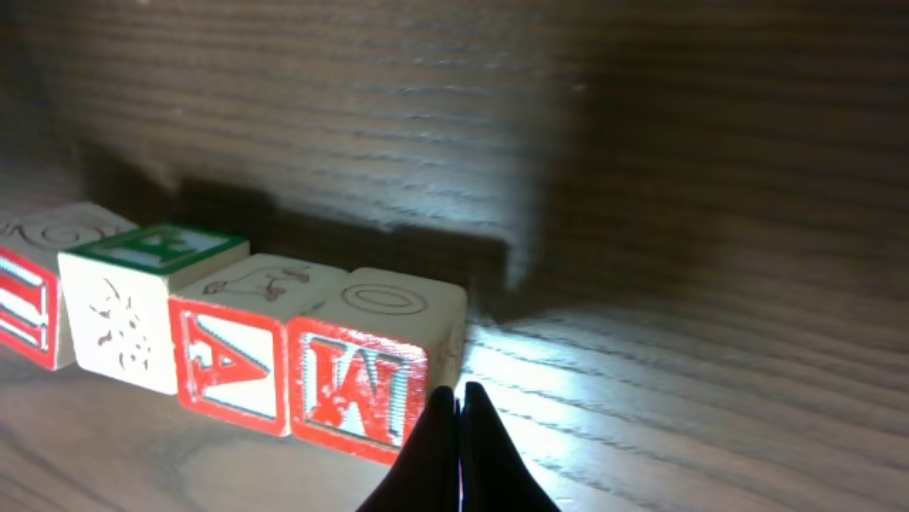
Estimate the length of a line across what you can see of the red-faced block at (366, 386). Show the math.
Physical span ≈ 4.1 cm
Endpoints: (353, 452), (389, 272)
Apparent span = √((389 - 353)² + (452 - 272)²) = 184 px
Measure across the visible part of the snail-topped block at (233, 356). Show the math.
Physical span ≈ 4.0 cm
Endpoints: (212, 416), (269, 255)
Apparent span = √((269 - 212)² + (416 - 255)²) = 171 px
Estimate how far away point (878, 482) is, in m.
0.099
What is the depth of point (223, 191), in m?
0.123
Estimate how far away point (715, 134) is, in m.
0.088
